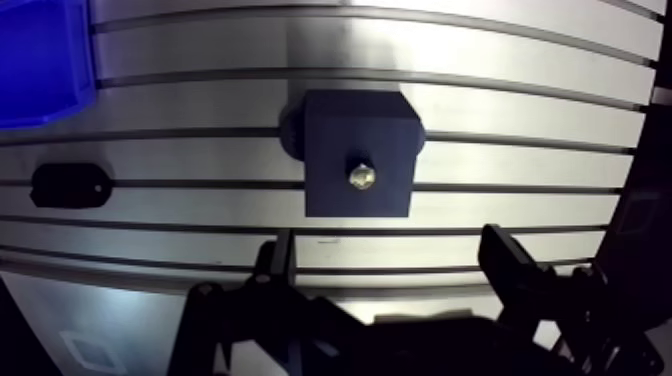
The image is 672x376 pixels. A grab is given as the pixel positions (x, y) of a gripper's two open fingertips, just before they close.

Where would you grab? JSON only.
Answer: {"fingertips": [[294, 156], [420, 157]]}

